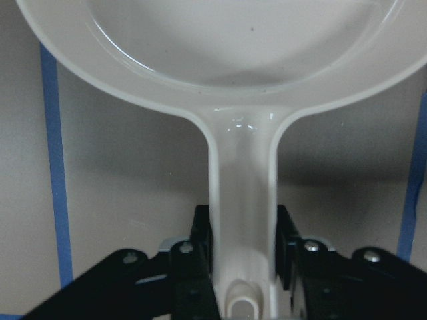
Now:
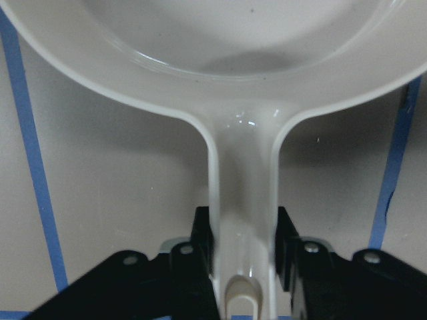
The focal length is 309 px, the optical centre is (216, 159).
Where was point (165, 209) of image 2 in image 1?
[182, 196]
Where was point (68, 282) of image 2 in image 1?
[73, 278]
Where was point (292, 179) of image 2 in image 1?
[315, 165]
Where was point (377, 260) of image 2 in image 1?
on the gripper
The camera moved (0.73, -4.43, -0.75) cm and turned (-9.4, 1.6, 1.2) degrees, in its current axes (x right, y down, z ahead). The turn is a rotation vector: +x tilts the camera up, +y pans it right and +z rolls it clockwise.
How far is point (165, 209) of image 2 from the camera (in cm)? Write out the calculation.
In image 1: (182, 196)
Lens distortion: small
Corrected for the turn = (182, 196) rotated by (9.4, -1.6, -1.2) degrees = (174, 146)
Shift in y = 146 − 209 = -63 px
Pixels from centre = 146 − 159 = -13 px
Depth = (focal length × move down − pixels from centre × move ahead) / shift = (309 × (-4.43) − (-13) × (-0.75)) / (-63) = (-1368.87 − 9.75) / (-63) = -1378.62 / (-63) = 21.9 cm
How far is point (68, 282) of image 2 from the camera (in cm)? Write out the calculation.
In image 1: (73, 278)
Lens distortion: small
Corrected for the turn = (73, 278) rotated by (9.4, -1.6, -1.2) degrees = (72, 227)
Shift in y = 227 − 282 = -55 px
Pixels from centre = 227 − 159 = 68 px
Depth = (focal length × move down − pixels from centre × move ahead) / shift = (309 × (-4.43) − 68 × (-0.75)) / (-55) = (-1368.87 − (-51)) / (-55) = -1317.87 / (-55) = 24.0 cm
